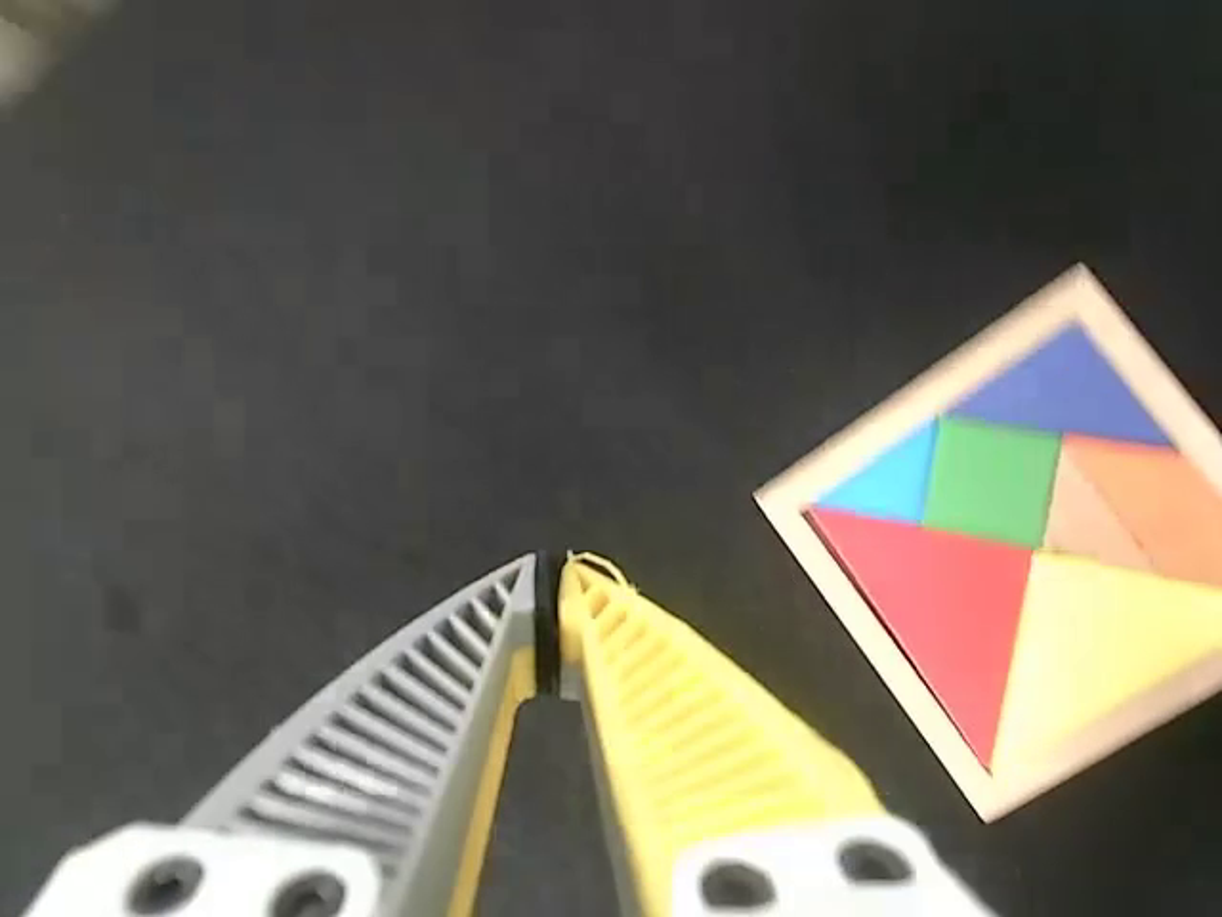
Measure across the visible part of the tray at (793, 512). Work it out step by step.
True size ≈ 12.6 cm
Opposite edges: (922, 375), (1165, 718)
Size in the image = sqrt((1165 - 922)^2 + (718 - 375)^2) = 420 px
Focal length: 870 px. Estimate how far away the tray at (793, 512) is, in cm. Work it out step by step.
Distance = focal length * true size / size in the image = 870 * 12.6 / 420 = 26.1 cm
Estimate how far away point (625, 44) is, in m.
0.301
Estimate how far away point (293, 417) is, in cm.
33.9
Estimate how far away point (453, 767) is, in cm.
8.7
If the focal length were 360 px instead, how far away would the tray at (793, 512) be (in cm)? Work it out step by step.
Distance = focal length * true size / size in the image = 360 * 12.6 / 420 = 10.8 cm
